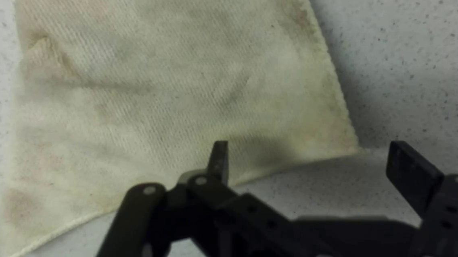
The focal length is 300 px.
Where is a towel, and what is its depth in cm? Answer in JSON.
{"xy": [172, 68], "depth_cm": 17.6}
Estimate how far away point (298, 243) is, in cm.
7.5
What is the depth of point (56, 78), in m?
0.180
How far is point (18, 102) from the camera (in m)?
0.188
